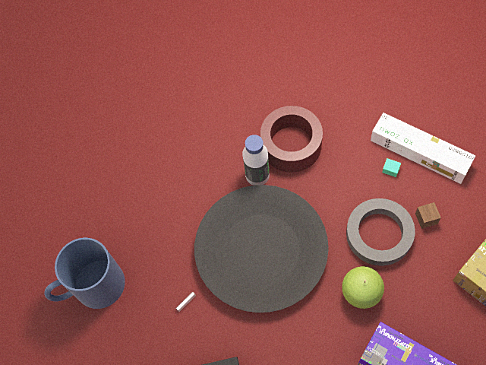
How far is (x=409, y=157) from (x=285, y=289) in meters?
0.33

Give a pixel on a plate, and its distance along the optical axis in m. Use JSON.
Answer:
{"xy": [261, 249], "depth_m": 1.242}

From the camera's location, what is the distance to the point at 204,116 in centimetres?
136.1

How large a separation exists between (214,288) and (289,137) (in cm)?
32.3

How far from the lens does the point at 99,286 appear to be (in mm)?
1129

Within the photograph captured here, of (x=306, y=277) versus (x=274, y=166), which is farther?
(x=274, y=166)

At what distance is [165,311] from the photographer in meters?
1.21

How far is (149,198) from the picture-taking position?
1299mm

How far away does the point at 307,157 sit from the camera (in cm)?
125.9

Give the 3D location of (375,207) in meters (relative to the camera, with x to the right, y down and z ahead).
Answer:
(0.230, 0.044, 1.238)

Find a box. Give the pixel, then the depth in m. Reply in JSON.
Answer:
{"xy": [422, 147], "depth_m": 1.262}

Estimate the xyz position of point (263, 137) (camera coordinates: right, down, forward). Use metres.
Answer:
(0.038, -0.081, 1.281)

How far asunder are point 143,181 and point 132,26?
0.35m

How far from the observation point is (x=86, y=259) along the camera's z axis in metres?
1.23

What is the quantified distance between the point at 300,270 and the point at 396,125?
0.32 metres

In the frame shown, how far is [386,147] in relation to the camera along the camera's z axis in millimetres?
1308

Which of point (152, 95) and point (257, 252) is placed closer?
point (257, 252)

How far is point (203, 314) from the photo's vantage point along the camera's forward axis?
120.5 cm

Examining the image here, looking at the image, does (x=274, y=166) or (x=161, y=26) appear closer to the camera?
(x=274, y=166)
